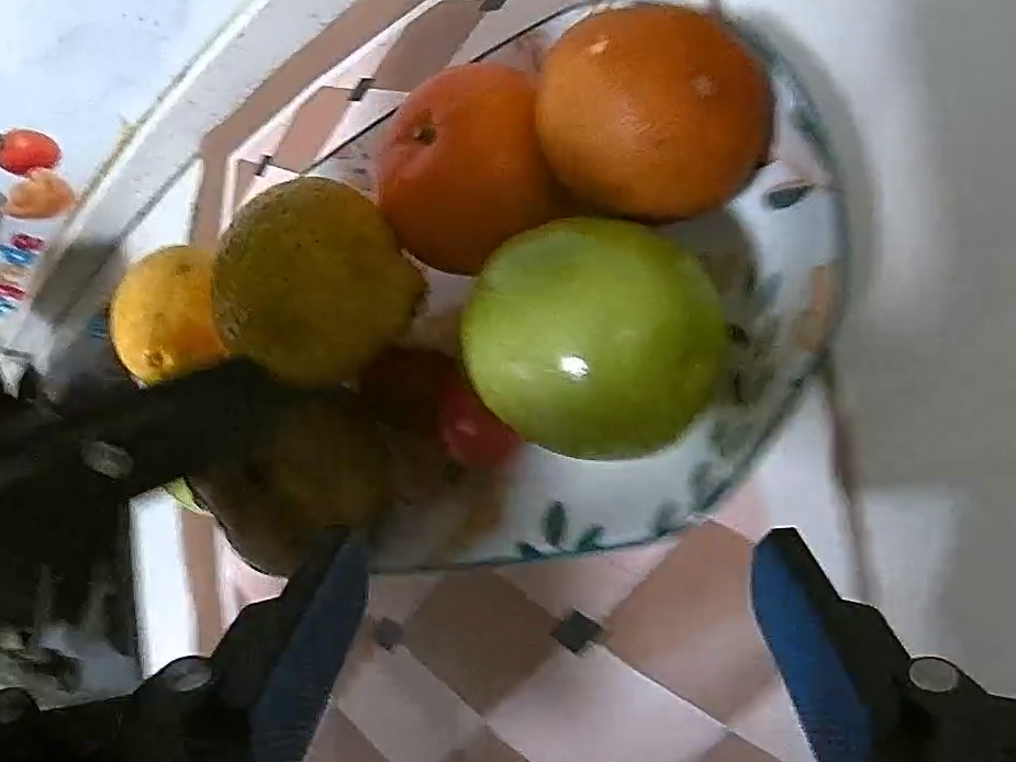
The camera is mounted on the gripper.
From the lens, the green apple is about 13.3 centimetres away.
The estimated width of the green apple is 6.0 centimetres.
